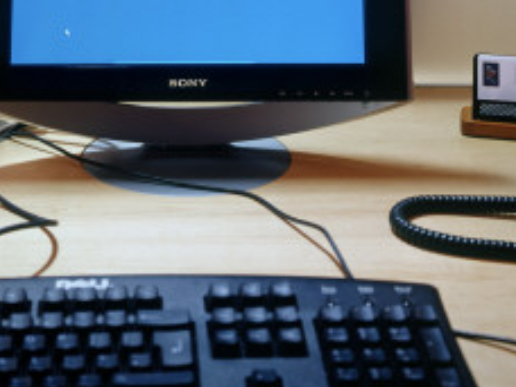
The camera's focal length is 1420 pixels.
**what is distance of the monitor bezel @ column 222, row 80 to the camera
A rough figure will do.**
53 inches

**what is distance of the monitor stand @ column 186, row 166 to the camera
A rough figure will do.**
54 inches

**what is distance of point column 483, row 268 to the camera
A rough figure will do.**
46 inches

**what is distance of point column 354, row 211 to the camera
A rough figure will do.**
50 inches

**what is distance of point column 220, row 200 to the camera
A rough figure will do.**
51 inches

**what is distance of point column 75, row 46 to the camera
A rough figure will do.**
53 inches

